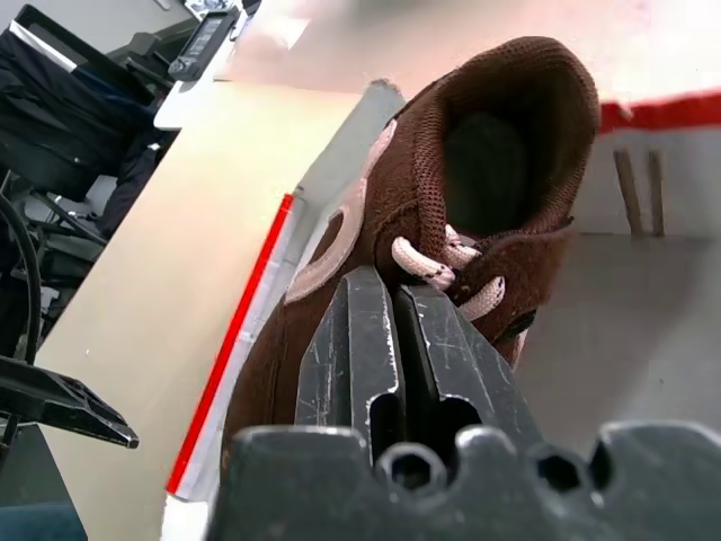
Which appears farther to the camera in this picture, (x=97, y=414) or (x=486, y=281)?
(x=97, y=414)

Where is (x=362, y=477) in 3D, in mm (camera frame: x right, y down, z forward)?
(1, 22, 48)

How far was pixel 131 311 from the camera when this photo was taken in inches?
16.81

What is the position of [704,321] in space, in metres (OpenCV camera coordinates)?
(0.125, 0.019, 0.157)

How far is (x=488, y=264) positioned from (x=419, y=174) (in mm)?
25

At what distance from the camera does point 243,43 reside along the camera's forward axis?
54.9 centimetres

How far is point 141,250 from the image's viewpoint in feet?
1.555

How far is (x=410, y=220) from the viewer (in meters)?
0.097

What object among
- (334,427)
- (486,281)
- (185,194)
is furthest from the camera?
(185,194)

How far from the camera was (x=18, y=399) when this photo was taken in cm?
16.6

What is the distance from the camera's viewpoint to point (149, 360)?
1.210 ft

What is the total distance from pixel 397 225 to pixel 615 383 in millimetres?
122

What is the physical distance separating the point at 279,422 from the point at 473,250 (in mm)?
63

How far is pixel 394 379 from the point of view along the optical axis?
0.204ft

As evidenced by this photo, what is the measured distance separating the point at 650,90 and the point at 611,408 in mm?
146

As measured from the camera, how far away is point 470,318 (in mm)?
96

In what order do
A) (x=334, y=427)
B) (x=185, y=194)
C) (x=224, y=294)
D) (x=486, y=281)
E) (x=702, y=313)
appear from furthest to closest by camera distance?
(x=185, y=194)
(x=224, y=294)
(x=702, y=313)
(x=486, y=281)
(x=334, y=427)

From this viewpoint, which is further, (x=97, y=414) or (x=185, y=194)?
(x=185, y=194)

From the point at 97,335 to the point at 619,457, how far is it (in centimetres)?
48.9

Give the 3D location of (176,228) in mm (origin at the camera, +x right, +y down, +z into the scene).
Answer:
(-182, -42, 452)

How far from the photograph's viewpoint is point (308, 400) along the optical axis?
0.062 metres

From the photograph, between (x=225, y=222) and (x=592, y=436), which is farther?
(x=225, y=222)
